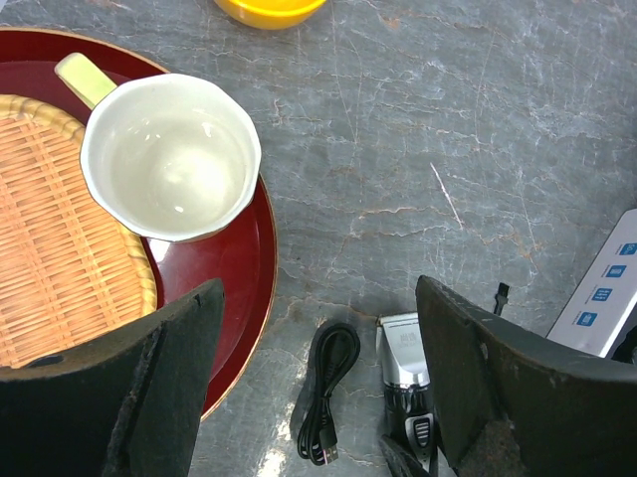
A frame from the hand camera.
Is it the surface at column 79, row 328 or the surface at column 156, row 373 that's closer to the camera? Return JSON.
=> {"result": "surface at column 156, row 373"}
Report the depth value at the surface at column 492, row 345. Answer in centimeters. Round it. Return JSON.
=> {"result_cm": 8}
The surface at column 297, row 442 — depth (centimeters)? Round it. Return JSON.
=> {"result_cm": 32}
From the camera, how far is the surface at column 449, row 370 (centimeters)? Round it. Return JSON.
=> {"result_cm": 11}
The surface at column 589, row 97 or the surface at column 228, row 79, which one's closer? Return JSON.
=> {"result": "surface at column 228, row 79"}
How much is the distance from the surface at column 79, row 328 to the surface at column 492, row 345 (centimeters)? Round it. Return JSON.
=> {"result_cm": 27}
